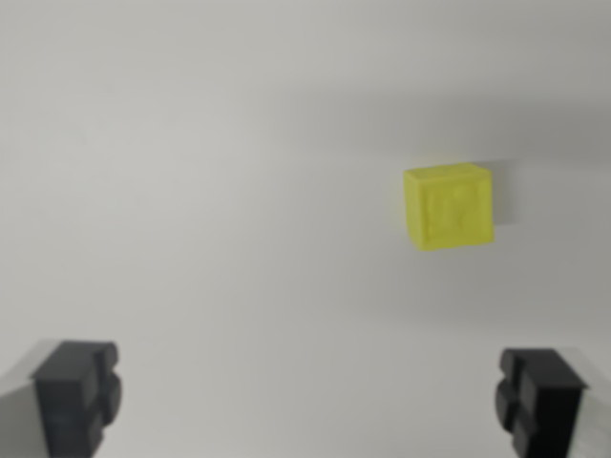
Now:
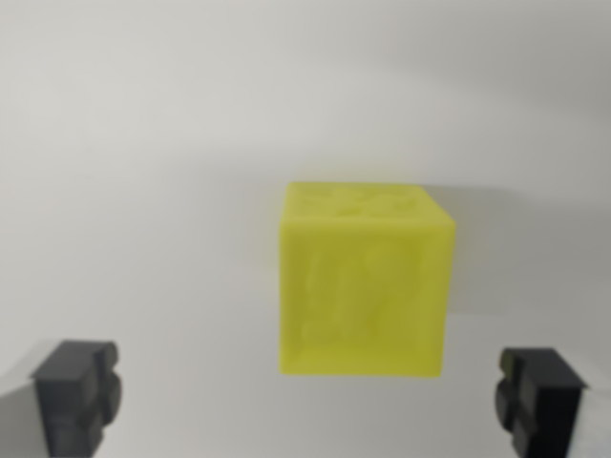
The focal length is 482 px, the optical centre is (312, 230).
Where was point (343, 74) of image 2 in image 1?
[424, 111]
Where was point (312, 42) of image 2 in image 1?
[408, 98]
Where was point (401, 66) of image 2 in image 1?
[452, 103]
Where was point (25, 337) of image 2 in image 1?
[275, 266]
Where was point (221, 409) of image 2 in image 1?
[378, 293]
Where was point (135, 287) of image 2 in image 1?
[329, 231]
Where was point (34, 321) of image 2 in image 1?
[280, 256]
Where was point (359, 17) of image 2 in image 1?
[429, 84]
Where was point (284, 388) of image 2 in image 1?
[410, 277]
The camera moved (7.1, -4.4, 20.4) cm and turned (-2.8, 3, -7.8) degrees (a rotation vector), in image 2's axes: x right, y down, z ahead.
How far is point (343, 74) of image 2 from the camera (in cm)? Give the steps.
Match in image 1: (424, 111)
Lens distortion: small
Without the rotation = (424, 111) rotated by (2.8, -3, 7.8) degrees = (416, 102)
Parallax in x = 416 − 343 = 73 px
Pixels from centre = 416 − 312 = 104 px
Depth = (focal length × move right − pixels from centre × move ahead) / parallax = (482 × 7.1 − 104 × 20.4) / 73 = (3422.2 − 2121.6) / 73 = 1300.6 / 73 = 17.8 cm
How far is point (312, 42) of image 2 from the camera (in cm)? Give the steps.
Match in image 1: (408, 98)
Lens distortion: small
Without the rotation = (408, 98) rotated by (2.8, -3, 7.8) degrees = (402, 87)
Parallax in x = 402 − 312 = 90 px
Pixels from centre = 402 − 312 = 90 px
Depth = (focal length × move right − pixels from centre × move ahead) / parallax = (482 × 7.1 − 90 × 20.4) / 90 = (3422.2 − 1836) / 90 = 1586.2 / 90 = 17.6 cm
